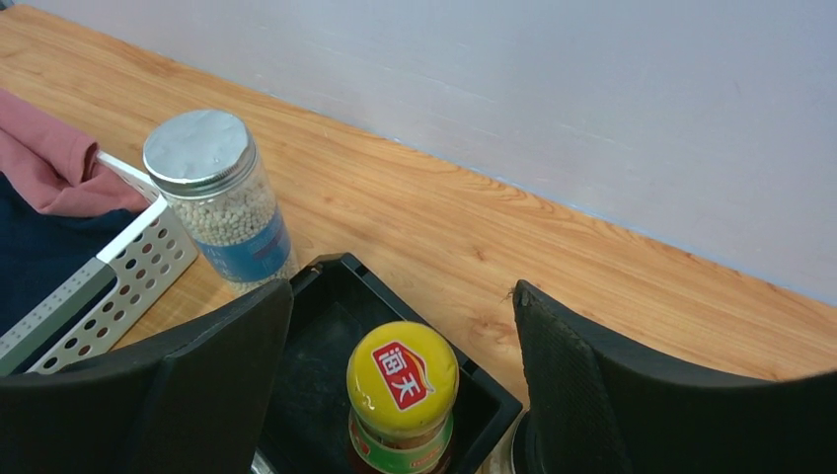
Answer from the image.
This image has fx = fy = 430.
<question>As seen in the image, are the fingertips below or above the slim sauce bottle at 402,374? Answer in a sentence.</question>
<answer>In the image, the fingertips are above the slim sauce bottle at 402,374.</answer>
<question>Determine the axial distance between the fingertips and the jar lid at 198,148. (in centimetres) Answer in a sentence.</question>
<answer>Looking down the gripper's axis, the fingertips are behind the jar lid at 198,148 by 10.2 cm.</answer>
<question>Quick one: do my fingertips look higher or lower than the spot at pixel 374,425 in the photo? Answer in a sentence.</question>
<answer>The fingertips are higher in the photo.</answer>
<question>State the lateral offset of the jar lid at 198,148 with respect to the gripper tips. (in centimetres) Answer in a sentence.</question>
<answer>With respect to the gripper tips, the lateral displacement of the jar lid at 198,148 is 11.2 cm left.</answer>
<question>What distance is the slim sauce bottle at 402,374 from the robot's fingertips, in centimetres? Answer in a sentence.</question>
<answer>The gap from the gripper tips to the slim sauce bottle at 402,374 is around 3.4 cm.</answer>
